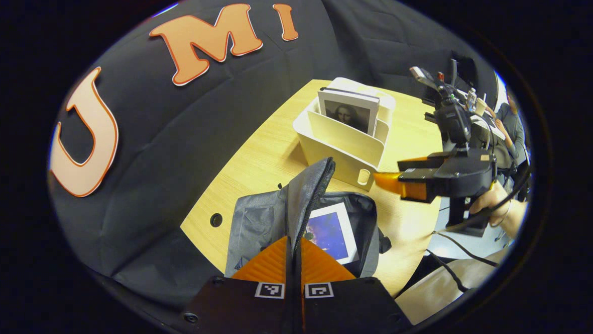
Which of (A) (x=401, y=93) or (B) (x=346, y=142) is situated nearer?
(B) (x=346, y=142)

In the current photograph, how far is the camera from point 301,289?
2.48 inches

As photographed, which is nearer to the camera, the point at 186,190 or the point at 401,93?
the point at 186,190

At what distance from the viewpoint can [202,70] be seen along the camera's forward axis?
0.309 meters

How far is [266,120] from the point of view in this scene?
72.5 cm

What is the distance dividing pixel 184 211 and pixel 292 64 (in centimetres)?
90.0

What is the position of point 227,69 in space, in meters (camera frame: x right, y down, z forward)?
(-0.209, -0.347, 0.378)

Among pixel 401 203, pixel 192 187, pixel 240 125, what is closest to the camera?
pixel 401 203

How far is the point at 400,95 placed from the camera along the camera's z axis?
70.3 centimetres

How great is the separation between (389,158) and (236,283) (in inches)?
22.59

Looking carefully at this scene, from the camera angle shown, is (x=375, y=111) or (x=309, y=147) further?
(x=309, y=147)

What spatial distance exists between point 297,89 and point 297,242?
36.61 inches

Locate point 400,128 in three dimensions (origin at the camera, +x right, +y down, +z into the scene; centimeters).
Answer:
(44.3, -19.2, 56.2)

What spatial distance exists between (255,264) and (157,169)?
0.447 m

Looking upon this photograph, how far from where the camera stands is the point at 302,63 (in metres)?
0.720

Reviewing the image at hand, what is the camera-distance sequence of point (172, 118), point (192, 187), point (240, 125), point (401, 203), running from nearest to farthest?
point (172, 118) < point (401, 203) < point (192, 187) < point (240, 125)

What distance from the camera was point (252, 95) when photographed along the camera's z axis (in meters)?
0.562

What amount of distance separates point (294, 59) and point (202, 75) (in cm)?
52.9

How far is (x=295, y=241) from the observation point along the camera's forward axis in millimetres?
120

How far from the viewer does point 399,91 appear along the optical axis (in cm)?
95.3

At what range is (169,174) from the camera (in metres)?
0.378

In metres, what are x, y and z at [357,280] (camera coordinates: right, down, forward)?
(0.035, 0.070, 0.063)

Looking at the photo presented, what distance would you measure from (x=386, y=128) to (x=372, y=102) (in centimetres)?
12.8
